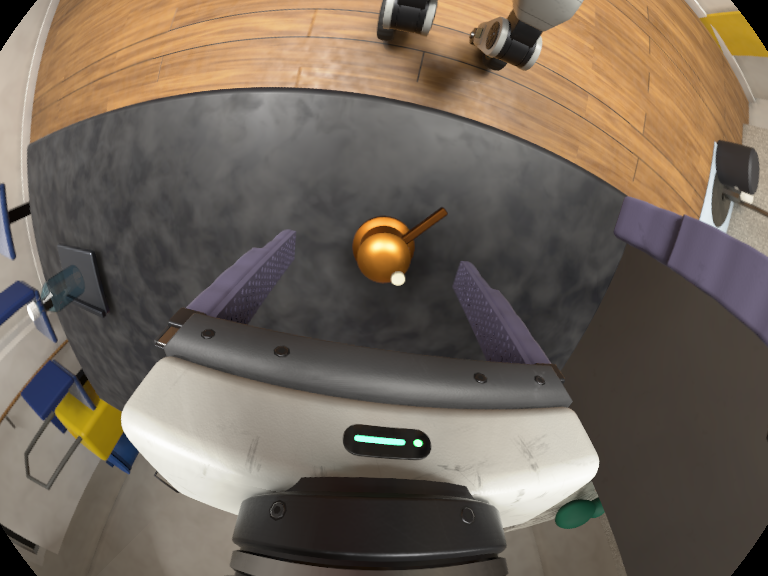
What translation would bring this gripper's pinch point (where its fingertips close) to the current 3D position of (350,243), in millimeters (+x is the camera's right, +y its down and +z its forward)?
(-30, -25, 77)

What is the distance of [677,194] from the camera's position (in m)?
0.902

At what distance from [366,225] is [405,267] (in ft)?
0.187

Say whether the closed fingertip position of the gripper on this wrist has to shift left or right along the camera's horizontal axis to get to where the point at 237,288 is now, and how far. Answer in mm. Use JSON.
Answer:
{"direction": "left", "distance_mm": 62}

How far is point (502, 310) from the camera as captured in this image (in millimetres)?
143

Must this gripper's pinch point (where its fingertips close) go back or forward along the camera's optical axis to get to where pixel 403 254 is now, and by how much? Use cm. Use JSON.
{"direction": "forward", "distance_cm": 2.6}

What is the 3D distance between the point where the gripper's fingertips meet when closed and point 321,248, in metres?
0.103

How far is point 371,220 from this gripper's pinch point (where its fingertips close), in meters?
0.064

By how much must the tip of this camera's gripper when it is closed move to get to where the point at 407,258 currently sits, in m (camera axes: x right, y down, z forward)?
(0.026, -0.004, 0.031)

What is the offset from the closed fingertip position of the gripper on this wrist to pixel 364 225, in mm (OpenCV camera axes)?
(-14, -38, 50)

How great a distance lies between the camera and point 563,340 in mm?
355

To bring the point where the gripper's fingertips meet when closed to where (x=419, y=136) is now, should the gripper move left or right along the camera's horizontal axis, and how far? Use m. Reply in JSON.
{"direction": "right", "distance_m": 0.039}

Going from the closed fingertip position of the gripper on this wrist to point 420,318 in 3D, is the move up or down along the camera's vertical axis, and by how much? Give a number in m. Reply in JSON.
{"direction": "down", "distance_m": 0.059}

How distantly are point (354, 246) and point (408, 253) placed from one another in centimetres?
5.9

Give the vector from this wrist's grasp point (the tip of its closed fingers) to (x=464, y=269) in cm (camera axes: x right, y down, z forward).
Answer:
(6.5, 0.8, -1.0)

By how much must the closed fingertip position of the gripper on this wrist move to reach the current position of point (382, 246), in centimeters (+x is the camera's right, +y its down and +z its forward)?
(0.4, -1.3, 2.2)

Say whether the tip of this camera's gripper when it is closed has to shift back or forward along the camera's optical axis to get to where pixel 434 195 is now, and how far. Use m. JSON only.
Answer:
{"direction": "forward", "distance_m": 0.054}

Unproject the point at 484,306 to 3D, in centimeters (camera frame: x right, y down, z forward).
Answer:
(6.0, 1.1, 15.5)

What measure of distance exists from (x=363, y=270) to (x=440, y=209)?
3.43 inches

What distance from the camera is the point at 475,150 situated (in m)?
0.238
